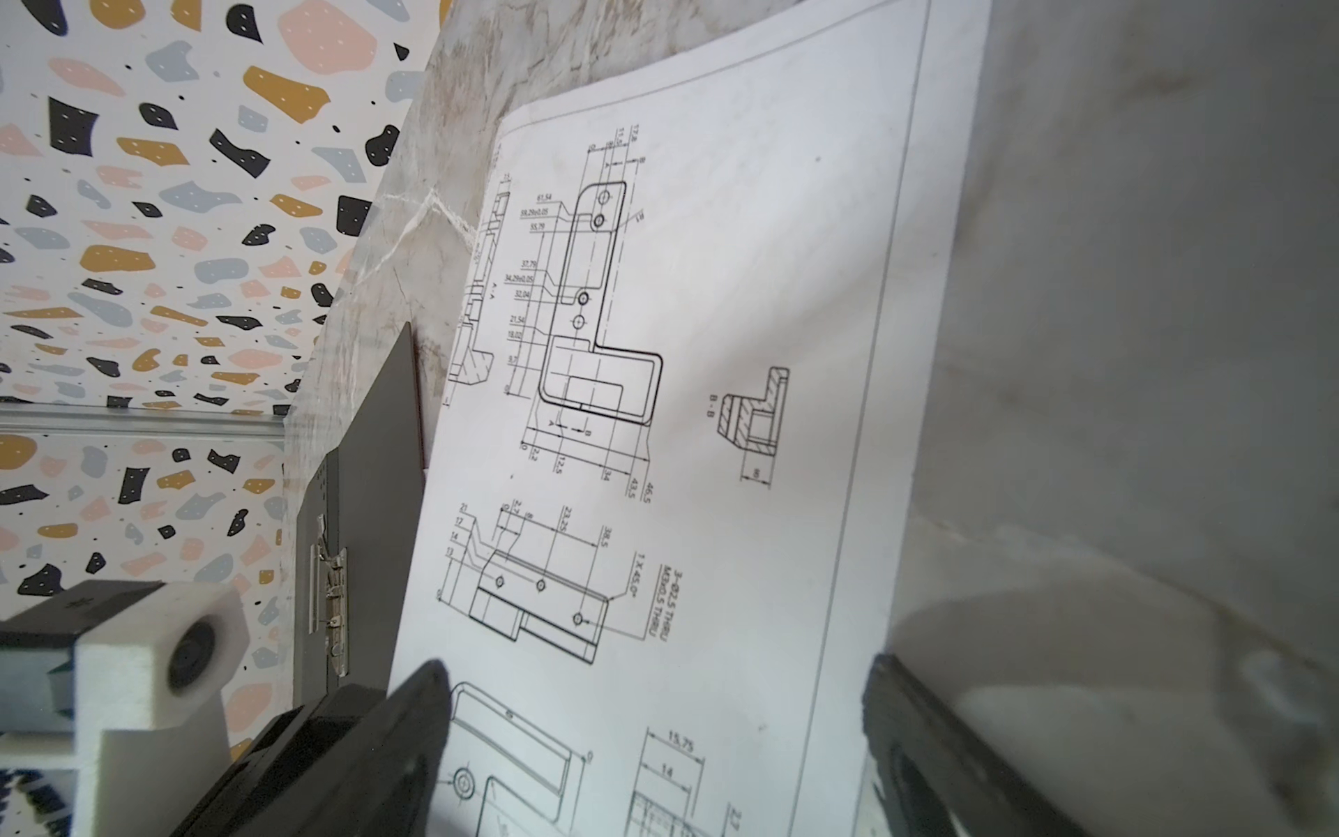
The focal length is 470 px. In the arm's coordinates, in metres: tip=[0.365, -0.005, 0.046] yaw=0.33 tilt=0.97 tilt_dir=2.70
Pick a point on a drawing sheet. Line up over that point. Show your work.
Drawing sheet: at (648, 600)
Where the gripper would land: (746, 645)
Error right in the picture ≈ -0.032 m
Error up in the picture ≈ 0.006 m
Picture right, in the arm's axes = (cos(yaw), sin(yaw)) = (cos(0.33), sin(0.33)) = (0.946, 0.324)
Picture up, in the arm's axes = (-sin(yaw), cos(yaw)) = (-0.324, 0.946)
Move = error right × picture right + error up × picture up = -0.032 × (0.946, 0.324) + 0.006 × (-0.324, 0.946) = (-0.032, -0.005) m
Goal = tip + move = (0.365, -0.005) + (-0.032, -0.005) = (0.333, -0.010) m
Length of the move = √((-0.032)² + (-0.005)²) = 0.032 m
Lined up before moving (within 0.02 m)? 0.032 ≥ 0.02, so no
